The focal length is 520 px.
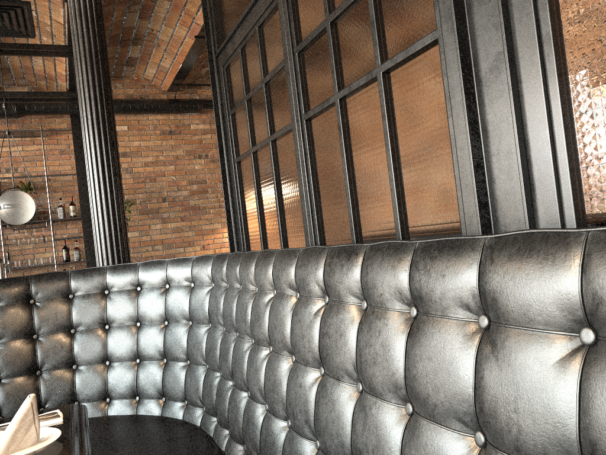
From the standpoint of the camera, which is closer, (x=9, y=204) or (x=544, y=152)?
(x=544, y=152)

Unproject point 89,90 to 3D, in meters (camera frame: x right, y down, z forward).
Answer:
(-1.30, -0.83, 3.19)

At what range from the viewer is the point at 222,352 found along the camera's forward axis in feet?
6.66

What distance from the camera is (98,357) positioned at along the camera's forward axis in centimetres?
257

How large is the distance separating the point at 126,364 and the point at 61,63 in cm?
473

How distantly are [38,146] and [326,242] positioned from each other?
20.0 feet

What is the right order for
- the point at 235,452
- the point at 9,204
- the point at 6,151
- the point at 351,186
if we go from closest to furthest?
the point at 235,452 < the point at 351,186 < the point at 9,204 < the point at 6,151

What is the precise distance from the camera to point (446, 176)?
154 centimetres

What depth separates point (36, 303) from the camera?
8.55ft

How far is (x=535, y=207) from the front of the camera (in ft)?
4.01

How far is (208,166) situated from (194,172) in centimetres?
21

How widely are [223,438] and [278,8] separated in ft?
6.22

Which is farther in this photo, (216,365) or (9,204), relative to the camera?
(9,204)

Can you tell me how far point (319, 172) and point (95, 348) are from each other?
1400 millimetres

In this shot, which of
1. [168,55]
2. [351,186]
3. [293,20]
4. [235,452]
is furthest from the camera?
[168,55]

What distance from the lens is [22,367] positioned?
2502mm

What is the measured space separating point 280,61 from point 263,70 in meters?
0.22

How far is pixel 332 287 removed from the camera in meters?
1.24

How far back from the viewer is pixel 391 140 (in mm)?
1756

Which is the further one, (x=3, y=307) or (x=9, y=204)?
(x=9, y=204)

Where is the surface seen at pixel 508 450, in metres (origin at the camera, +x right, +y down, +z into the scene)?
(0.28, 0.31, 0.72)

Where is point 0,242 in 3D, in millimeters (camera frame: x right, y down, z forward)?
(-3912, 195, 6796)

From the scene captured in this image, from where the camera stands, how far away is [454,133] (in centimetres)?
145
